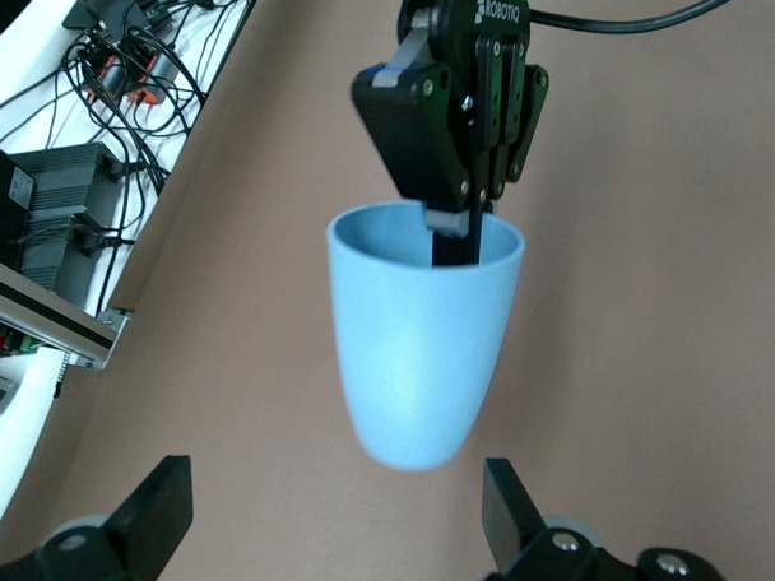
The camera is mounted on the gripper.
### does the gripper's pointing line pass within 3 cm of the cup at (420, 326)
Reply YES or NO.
NO

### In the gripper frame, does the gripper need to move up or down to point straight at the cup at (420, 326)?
Up.

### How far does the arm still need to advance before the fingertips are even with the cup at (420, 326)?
0.086 m.

